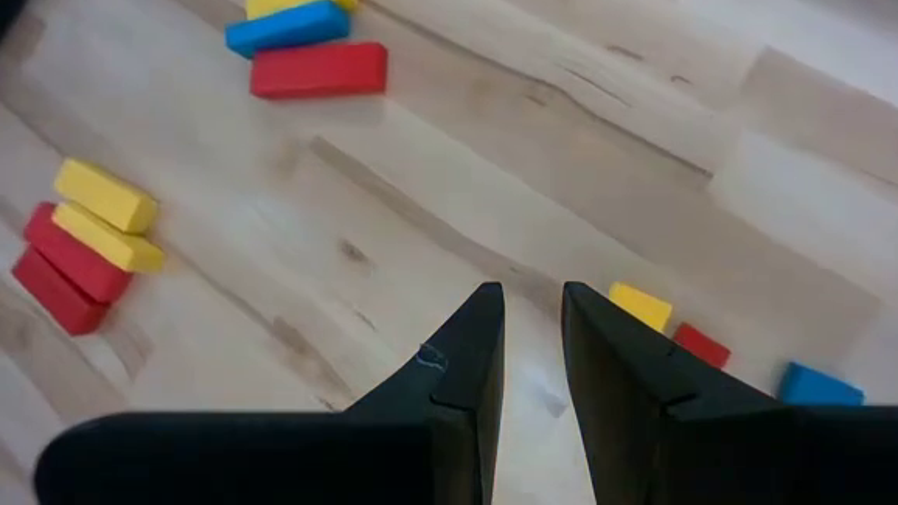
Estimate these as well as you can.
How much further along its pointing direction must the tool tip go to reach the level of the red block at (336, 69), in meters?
The red block at (336, 69): 0.231m.
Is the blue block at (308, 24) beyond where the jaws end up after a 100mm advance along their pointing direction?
yes
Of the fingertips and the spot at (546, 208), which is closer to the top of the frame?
The spot at (546, 208) is nearer the top of the frame than the fingertips.
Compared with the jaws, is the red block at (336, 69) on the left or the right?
I'd say left.
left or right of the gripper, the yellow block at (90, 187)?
Left, I think.
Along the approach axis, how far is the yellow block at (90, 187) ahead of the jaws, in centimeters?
It's 23.5cm.
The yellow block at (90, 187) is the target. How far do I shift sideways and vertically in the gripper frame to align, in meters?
Go 0.291m left and 0.044m down.
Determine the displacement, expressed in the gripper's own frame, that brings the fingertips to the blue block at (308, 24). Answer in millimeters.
Move the gripper 128mm left, 60mm up and 240mm forward.
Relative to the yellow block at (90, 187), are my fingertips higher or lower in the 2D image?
In the 2D image, the fingertips appear lower than the yellow block at (90, 187).
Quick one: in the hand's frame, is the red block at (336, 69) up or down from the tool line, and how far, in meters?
The gripper's vertical error to the red block at (336, 69), expressed in its own frame, is 0.034m up.
